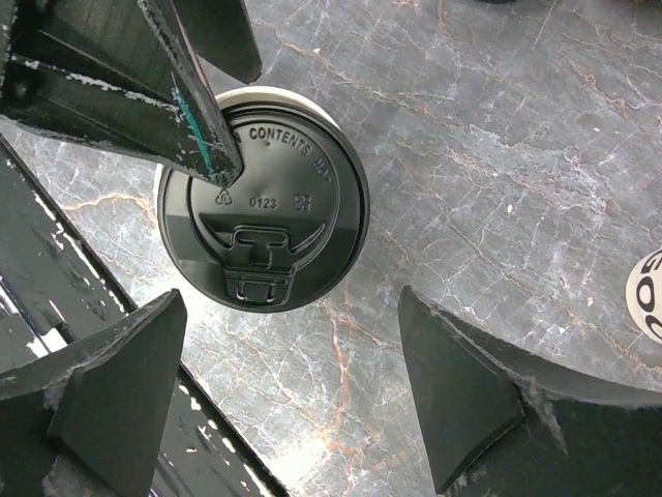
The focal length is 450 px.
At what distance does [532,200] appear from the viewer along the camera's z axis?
0.962ft

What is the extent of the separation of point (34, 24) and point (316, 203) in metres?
0.11

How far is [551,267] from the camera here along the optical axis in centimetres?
28.7

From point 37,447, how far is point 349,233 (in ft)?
0.43

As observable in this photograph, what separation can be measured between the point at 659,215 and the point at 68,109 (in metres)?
0.32

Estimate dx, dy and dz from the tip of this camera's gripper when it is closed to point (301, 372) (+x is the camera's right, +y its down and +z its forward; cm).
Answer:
(-0.6, 6.2, 13.8)

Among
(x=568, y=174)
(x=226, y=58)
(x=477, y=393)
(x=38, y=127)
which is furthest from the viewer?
(x=568, y=174)

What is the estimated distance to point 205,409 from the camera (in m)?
0.29

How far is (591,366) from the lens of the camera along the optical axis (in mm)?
279

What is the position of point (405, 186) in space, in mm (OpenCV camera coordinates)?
(49, -40, 299)

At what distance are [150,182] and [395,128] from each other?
6.89 inches

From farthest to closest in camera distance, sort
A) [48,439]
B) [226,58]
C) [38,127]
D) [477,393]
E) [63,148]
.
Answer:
1. [63,148]
2. [226,58]
3. [38,127]
4. [477,393]
5. [48,439]

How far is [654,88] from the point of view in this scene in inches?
11.75

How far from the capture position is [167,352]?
0.12 meters

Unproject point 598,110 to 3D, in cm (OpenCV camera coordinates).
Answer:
(17.0, -8.8, 29.9)

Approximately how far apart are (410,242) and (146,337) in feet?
0.69

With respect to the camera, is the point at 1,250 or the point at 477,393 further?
the point at 1,250

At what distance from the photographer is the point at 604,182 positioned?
292mm

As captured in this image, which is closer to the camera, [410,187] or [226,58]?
[226,58]

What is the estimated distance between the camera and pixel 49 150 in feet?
1.04

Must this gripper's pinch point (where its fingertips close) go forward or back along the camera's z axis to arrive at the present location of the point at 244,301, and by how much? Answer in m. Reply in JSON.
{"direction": "forward", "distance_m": 0.032}

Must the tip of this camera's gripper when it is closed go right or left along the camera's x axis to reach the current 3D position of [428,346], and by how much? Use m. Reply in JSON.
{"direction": "right", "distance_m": 0.039}

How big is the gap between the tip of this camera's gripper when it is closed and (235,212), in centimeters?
4.9

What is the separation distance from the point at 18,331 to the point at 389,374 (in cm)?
25.8

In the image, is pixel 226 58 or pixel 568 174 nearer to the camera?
pixel 226 58

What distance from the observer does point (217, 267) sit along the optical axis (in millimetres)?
185

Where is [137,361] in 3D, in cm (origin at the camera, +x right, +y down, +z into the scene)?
(-4.6, 2.7, 10.1)
